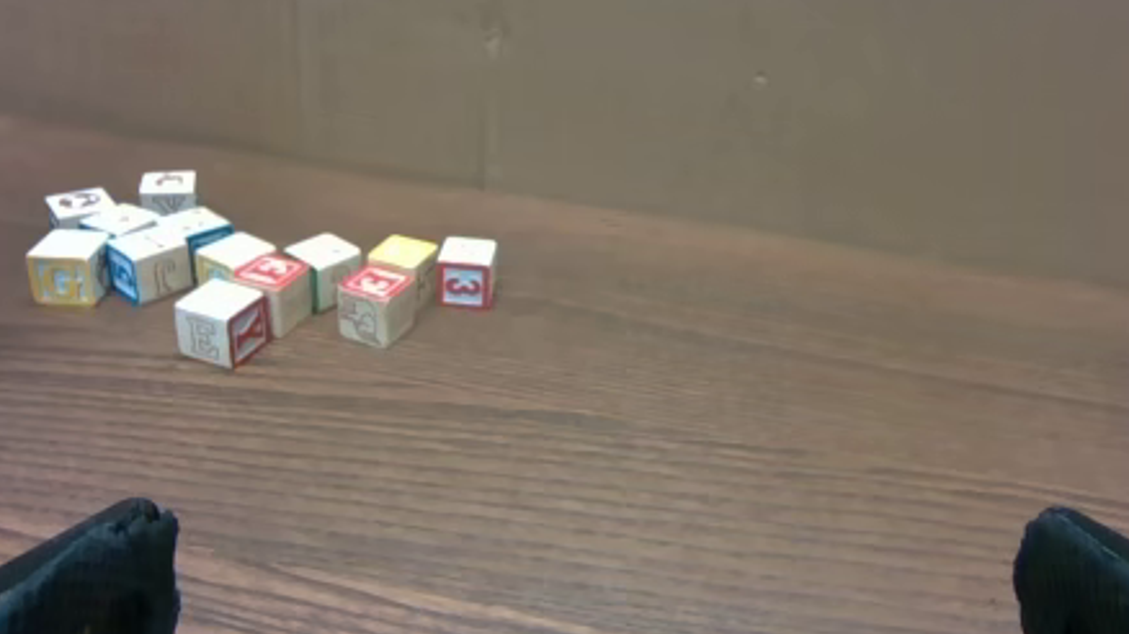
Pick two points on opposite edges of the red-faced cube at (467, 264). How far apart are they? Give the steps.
Actual size ≈ 4.0 cm
Opposite edges: (467, 238), (467, 307)
Size in the image = 307 − 238 = 69 px
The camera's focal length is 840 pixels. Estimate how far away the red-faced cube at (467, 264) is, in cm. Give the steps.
Depth = focal length × actual size ÷ size in the image = 840 × 4.0 ÷ 69 = 48.7 cm
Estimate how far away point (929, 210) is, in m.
0.606
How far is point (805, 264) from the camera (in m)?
0.584
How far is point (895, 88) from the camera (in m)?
0.573
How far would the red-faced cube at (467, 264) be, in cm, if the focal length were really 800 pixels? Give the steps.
Depth = focal length × actual size ÷ size in the image = 800 × 4.0 ÷ 69 = 46.4 cm
